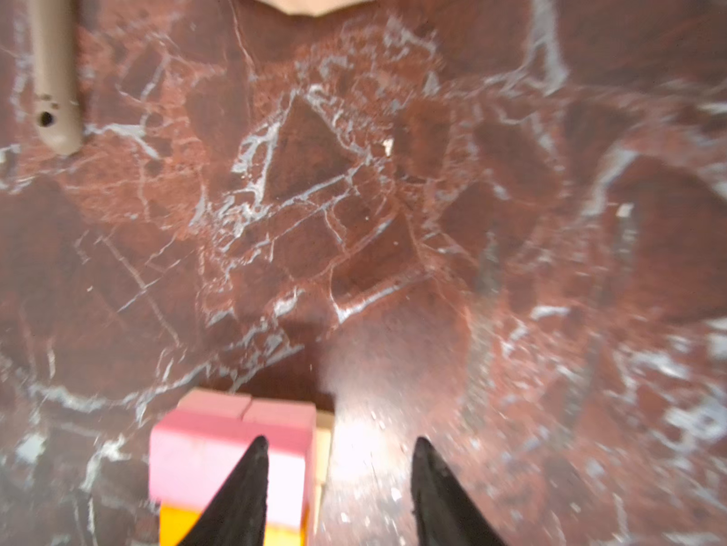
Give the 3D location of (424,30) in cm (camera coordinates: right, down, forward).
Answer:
(2.5, -9.6, 13.4)

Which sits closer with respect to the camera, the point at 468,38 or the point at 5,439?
the point at 468,38

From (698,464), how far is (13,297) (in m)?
0.348

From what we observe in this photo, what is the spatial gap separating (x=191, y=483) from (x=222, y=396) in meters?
0.034

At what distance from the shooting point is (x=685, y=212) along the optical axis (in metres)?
0.139

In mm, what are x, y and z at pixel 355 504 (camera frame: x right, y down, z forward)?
(-5, 112, 158)

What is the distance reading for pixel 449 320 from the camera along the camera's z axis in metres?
0.147

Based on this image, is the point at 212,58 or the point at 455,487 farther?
the point at 212,58

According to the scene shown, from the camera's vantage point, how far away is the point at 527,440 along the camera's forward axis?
0.152 meters

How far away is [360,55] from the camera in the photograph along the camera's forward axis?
13.5 cm

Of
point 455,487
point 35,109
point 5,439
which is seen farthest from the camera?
point 5,439

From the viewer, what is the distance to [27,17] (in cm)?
13.6

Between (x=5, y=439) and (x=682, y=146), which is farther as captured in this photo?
(x=5, y=439)

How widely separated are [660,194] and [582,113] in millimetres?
45

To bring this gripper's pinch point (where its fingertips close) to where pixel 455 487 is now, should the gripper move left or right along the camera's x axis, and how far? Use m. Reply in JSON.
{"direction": "right", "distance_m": 0.031}

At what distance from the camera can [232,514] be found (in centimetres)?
6.2

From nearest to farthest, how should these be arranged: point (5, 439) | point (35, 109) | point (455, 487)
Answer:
point (455, 487)
point (35, 109)
point (5, 439)

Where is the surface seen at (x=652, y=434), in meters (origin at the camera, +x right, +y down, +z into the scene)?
(0.129, 0.068, 0.150)

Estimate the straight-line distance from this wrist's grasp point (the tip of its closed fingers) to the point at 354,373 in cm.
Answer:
5.8

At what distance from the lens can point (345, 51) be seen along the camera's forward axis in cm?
13.5

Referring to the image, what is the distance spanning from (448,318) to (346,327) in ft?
0.156

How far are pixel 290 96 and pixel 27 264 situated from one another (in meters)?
0.163

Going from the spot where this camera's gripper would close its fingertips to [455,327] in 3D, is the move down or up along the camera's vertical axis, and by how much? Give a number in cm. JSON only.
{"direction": "up", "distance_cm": 2.7}

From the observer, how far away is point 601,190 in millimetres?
139

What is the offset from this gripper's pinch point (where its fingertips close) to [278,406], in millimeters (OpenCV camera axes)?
(-29, 5, 41)

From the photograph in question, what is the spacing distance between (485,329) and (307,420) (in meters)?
0.088

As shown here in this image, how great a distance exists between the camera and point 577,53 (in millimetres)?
134
